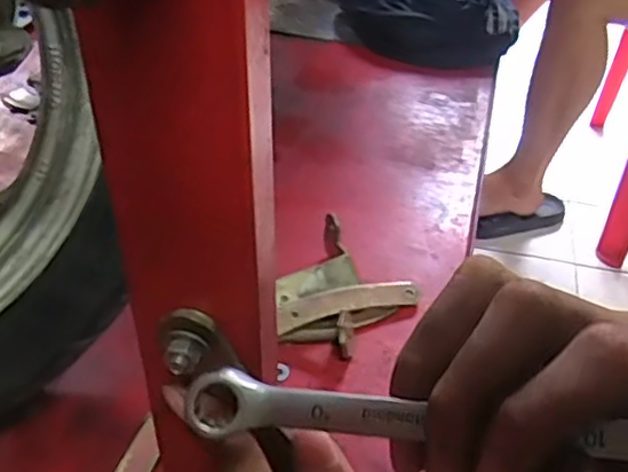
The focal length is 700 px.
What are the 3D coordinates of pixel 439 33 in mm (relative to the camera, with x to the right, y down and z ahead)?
(162, -259, 872)

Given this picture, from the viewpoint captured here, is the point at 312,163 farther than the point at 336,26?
No

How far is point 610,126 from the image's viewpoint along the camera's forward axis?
163.1 cm

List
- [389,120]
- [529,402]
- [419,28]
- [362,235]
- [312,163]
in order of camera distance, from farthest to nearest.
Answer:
1. [419,28]
2. [389,120]
3. [312,163]
4. [362,235]
5. [529,402]

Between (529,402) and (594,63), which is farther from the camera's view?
(594,63)

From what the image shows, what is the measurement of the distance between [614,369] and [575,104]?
45.90 inches

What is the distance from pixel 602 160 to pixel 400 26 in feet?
3.25

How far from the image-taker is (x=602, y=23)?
1065 millimetres

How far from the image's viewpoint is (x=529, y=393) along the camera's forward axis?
150mm

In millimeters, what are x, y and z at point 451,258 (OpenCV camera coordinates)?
(118, 18, 591)

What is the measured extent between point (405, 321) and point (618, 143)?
1.27m

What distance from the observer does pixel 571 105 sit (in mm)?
1215

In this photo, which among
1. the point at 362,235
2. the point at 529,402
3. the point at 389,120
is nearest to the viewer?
the point at 529,402

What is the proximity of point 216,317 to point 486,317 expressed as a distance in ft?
0.26

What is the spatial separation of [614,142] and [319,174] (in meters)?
1.19

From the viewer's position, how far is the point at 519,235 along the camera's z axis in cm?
139.5

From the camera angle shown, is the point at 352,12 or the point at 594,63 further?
the point at 594,63

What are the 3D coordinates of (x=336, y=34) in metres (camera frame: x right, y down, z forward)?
(0.033, -0.275, 0.939)

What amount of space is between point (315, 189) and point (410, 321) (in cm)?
18.3

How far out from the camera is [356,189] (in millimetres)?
662

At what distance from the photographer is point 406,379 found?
177 millimetres

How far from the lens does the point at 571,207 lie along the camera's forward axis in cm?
151.0

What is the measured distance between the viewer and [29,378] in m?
0.43
